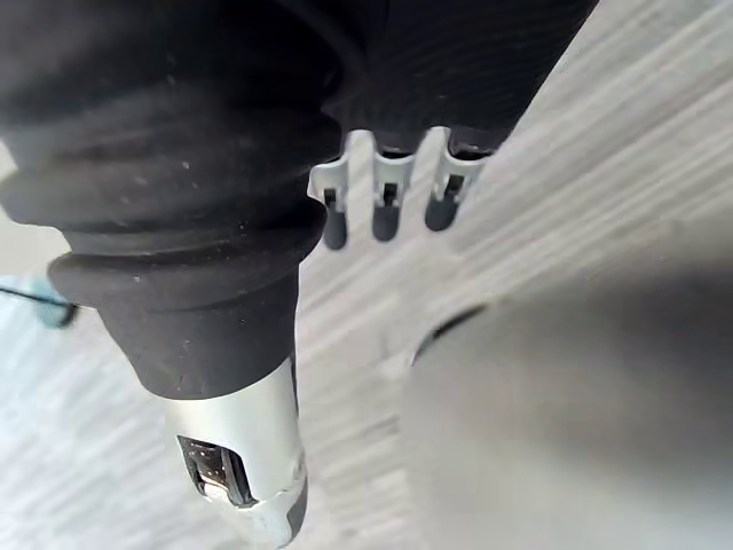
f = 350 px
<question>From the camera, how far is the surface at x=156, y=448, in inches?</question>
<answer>38.8 inches</answer>
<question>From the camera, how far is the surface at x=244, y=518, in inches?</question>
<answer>2.7 inches</answer>
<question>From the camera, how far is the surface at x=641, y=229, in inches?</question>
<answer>19.0 inches</answer>
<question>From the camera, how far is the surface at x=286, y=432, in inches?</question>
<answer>2.8 inches</answer>
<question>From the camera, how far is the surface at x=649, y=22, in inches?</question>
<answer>19.4 inches</answer>
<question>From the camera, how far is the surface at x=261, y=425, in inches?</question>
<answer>2.6 inches</answer>
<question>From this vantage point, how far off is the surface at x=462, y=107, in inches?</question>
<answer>3.0 inches</answer>
